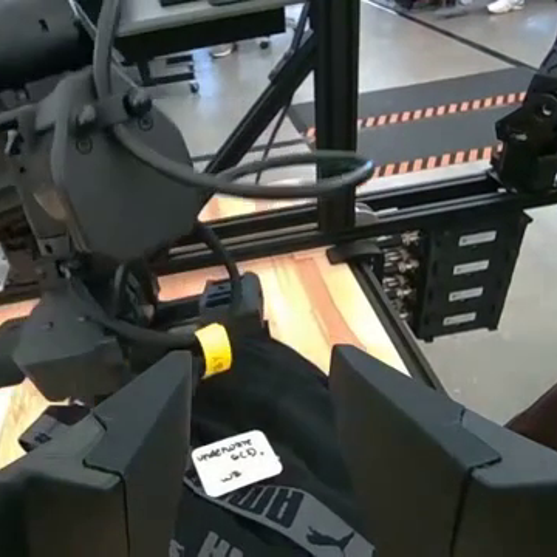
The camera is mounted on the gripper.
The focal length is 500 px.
Operator: What's the span of the tag along its longest direction, in cm?
Robot: 5.3cm
Operator: From where this photo was taken, how far away is the tag, in cm?
Robot: 33.1cm
